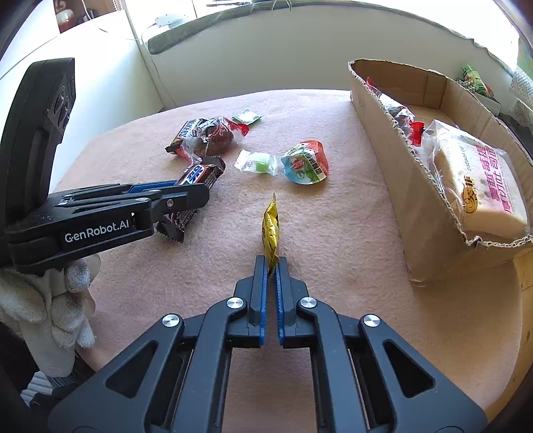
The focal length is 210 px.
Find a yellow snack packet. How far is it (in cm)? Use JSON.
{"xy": [270, 224], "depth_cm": 12.2}
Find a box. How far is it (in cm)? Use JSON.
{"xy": [437, 250], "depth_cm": 7.3}
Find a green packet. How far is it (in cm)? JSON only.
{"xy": [247, 116], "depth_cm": 24.2}
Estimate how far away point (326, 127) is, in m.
0.210
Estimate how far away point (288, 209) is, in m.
0.154
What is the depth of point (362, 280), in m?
0.113
